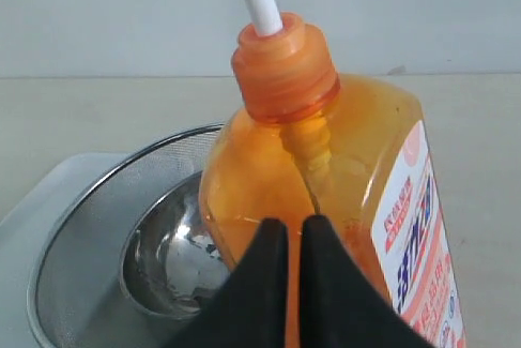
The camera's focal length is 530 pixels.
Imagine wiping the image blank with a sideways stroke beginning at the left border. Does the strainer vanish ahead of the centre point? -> yes
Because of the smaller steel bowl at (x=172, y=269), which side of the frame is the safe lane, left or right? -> right
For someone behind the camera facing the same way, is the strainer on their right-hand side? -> no
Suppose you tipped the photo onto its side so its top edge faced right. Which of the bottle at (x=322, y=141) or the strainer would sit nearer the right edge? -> the bottle
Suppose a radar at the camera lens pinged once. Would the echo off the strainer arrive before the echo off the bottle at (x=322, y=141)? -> no
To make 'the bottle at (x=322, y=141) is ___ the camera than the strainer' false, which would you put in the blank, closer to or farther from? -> farther from
